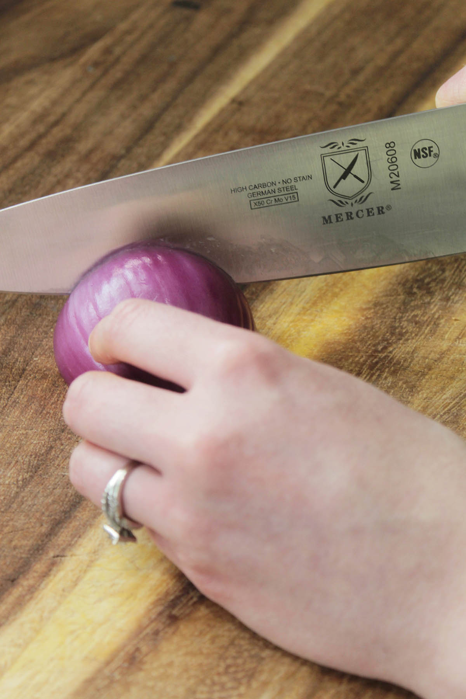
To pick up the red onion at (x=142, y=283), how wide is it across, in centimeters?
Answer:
6.8 cm.
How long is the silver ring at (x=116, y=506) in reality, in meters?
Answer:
0.024 m.
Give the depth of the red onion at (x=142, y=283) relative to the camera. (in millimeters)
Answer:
400 mm.
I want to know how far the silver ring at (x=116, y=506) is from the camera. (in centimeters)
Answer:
34.7 cm.
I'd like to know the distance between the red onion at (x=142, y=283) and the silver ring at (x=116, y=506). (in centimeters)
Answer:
9.2 cm.
